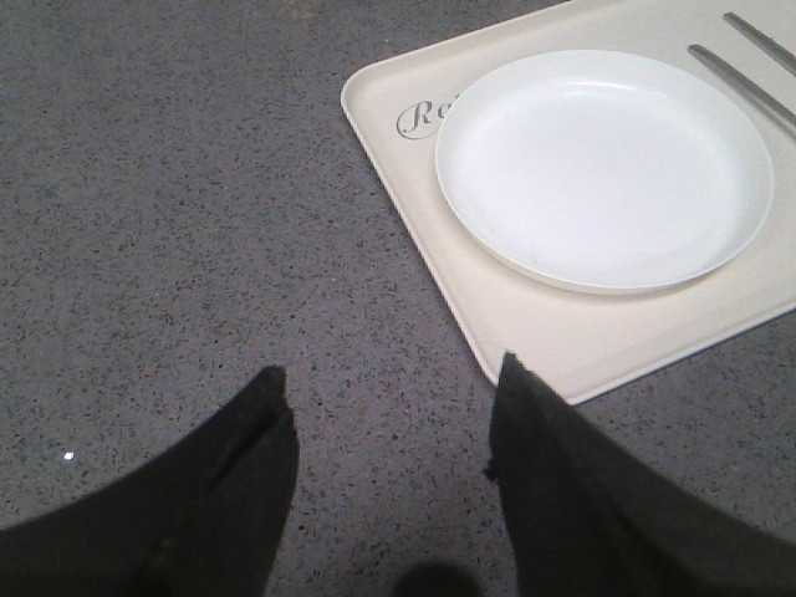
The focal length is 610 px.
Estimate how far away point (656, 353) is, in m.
0.296
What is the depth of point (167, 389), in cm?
30.4
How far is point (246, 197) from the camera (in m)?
0.373
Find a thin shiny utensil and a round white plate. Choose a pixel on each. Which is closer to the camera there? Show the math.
Thin shiny utensil: at (730, 75), depth ≈ 40.2 cm
Round white plate: at (601, 168), depth ≈ 36.2 cm
Compare the depths: 36.2 < 40.2
Answer: round white plate
